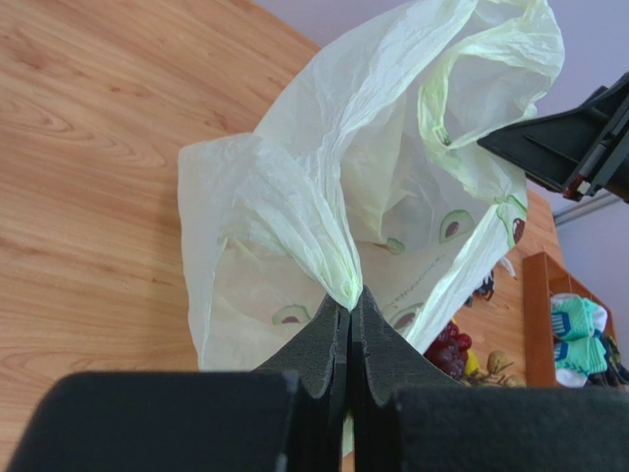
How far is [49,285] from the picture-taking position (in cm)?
35.4

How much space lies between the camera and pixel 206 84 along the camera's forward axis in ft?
1.714

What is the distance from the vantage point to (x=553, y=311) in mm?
711

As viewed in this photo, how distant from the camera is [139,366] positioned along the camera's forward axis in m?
0.367

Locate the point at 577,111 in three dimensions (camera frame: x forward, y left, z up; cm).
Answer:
(30.6, -20.0, 9.5)

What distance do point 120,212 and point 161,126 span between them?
0.112 meters

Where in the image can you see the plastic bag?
(360, 196)

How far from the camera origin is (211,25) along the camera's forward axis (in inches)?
22.27

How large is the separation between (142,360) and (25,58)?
11.63 inches

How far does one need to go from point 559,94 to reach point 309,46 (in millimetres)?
449

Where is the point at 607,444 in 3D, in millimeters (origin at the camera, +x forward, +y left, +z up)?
(28, -21, -15)

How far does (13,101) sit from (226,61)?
24.7cm

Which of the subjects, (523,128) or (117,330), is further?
(117,330)

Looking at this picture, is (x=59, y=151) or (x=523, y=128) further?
(x=59, y=151)

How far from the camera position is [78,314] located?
357 millimetres

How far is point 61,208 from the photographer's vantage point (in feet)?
1.248

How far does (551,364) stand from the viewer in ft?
2.141

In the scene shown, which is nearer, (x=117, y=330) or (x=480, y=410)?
(x=480, y=410)
